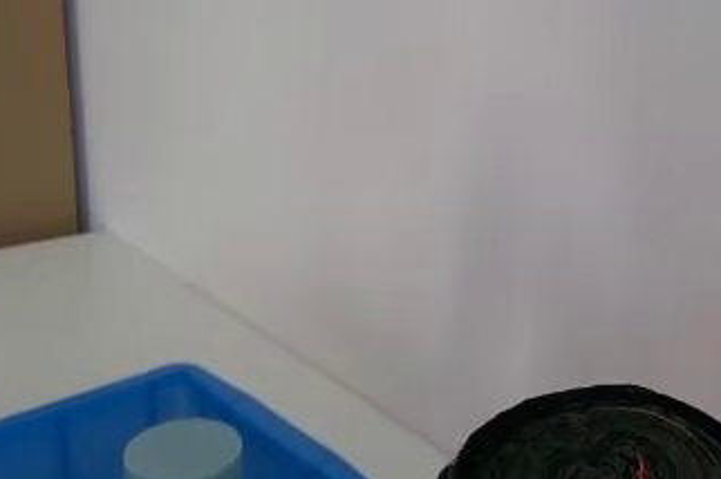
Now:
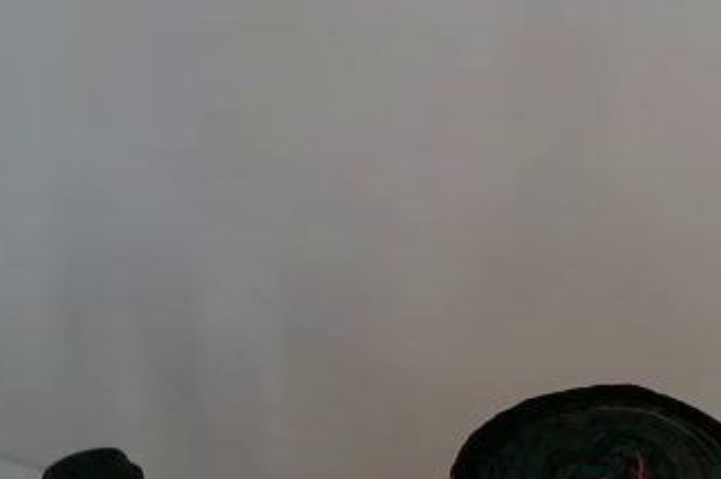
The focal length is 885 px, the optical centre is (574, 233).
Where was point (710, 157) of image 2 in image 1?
out of view
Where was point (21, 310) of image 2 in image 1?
[421, 267]
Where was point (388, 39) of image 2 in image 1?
out of view
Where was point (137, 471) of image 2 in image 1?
out of view
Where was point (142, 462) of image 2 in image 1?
hidden
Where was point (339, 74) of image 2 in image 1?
out of view
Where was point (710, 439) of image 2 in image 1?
on the gripper
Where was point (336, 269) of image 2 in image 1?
out of view
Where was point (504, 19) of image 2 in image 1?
out of view
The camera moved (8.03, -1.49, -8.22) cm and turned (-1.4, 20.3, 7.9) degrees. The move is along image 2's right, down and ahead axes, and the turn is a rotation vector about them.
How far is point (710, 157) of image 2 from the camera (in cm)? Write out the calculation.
Same point in image 1: out of view, so can't triangulate
Estimated depth ≈ 40.0 cm
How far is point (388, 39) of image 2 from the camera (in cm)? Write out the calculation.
Same point in image 1: out of view, so can't triangulate
Estimated depth ≈ 43.0 cm
